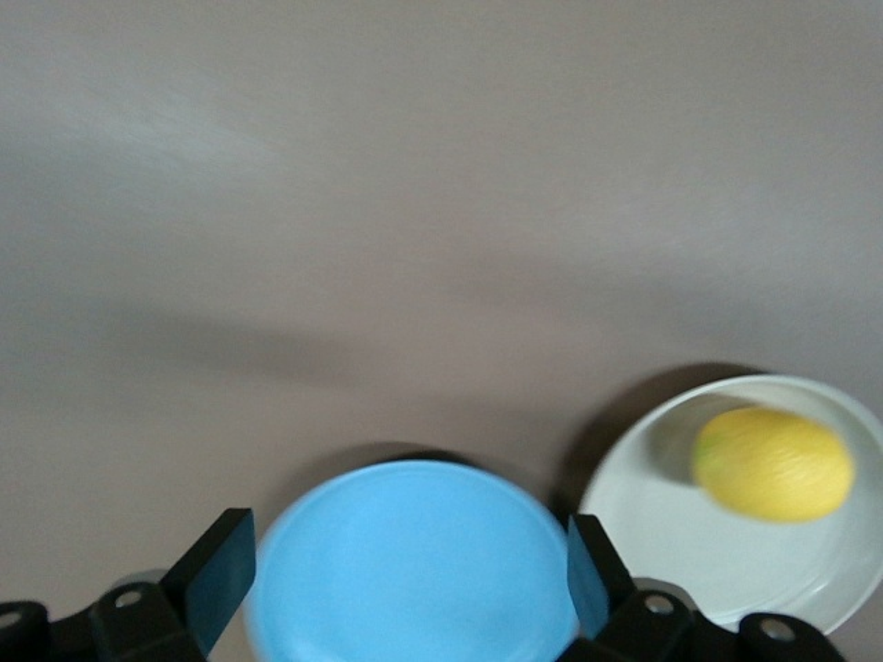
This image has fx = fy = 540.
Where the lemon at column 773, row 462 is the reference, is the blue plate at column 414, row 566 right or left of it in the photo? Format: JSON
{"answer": "left"}
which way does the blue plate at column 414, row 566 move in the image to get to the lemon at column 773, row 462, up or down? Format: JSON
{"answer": "up"}
